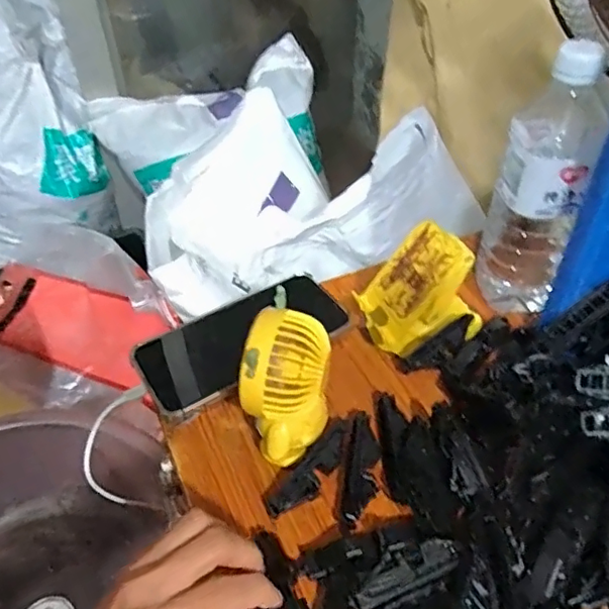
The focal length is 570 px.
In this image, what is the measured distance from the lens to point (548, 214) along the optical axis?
418 mm

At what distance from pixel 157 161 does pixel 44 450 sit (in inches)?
21.03

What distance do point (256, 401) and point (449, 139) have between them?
699mm

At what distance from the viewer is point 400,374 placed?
44.7 centimetres

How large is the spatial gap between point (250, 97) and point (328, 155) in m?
0.95

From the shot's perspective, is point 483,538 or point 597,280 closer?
point 483,538

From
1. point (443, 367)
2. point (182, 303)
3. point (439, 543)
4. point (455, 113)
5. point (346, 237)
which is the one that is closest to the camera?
point (439, 543)

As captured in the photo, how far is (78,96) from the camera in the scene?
3.498 feet

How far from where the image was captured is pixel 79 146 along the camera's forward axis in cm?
100.8

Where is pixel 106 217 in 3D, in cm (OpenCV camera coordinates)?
(-37.6, -16.5, 107.9)

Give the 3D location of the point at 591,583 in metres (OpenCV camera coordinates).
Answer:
(0.149, 0.145, 0.302)

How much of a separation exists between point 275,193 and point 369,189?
206 millimetres

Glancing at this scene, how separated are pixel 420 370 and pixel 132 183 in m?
0.75

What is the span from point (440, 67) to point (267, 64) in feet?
1.09

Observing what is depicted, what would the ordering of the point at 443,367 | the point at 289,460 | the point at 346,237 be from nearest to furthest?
1. the point at 289,460
2. the point at 443,367
3. the point at 346,237

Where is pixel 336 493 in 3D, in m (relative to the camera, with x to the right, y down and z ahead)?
(0.021, 0.122, 0.375)

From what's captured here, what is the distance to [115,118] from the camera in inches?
39.55

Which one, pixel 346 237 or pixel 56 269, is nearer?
pixel 346 237

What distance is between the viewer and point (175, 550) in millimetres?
293

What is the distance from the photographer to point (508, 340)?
0.45m

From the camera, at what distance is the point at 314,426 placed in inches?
14.77

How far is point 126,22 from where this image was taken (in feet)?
3.97

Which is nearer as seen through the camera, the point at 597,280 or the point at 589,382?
the point at 589,382
